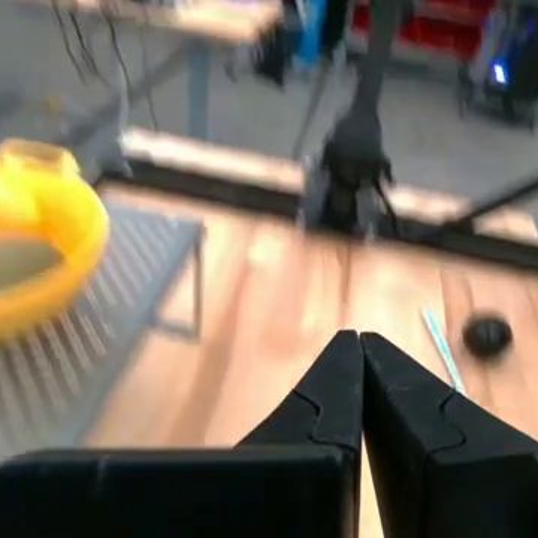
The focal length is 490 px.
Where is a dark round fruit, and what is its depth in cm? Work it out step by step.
Pixel: (486, 334)
Opposite edges: (464, 336), (511, 336)
Apparent size = 511 − 464 = 47 px
True size ≈ 5.5 cm
Distance from the camera = focal length × true size / apparent size = 490 × 5.5 / 47 = 57.3 cm
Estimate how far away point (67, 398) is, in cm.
29.0
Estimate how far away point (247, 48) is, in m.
1.815
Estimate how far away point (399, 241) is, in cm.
75.1
